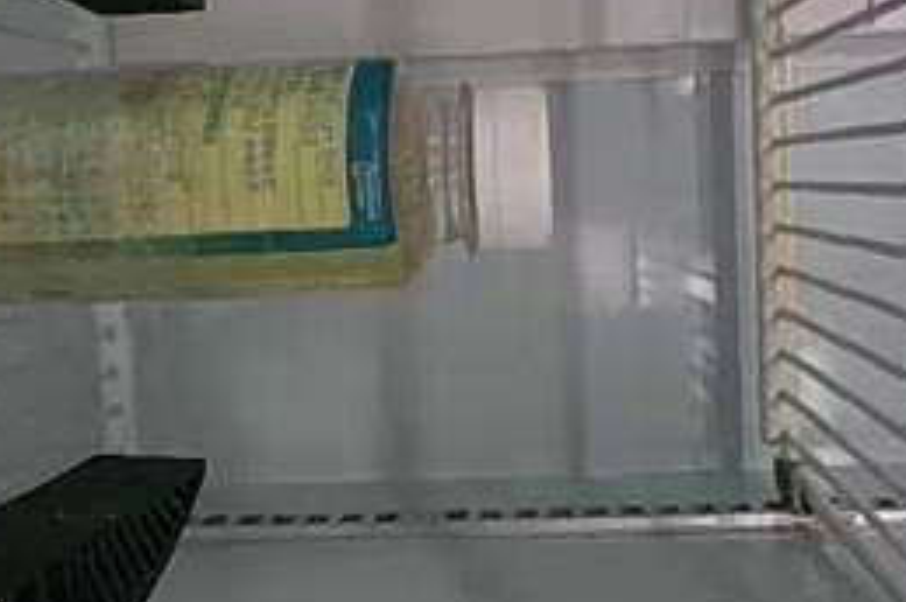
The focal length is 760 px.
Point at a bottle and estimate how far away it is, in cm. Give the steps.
Location: (141, 183)
Opposite edges: (193, 68), (202, 295)
Size in pixels = √((202 − 193)² + (295 − 68)²) = 227 px
True size ≈ 5.1 cm
Distance = focal length × true size / size in pixels = 760 × 5.1 / 227 = 17.1 cm
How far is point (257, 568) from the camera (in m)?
0.279
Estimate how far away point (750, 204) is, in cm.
33.7
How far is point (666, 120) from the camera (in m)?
0.338
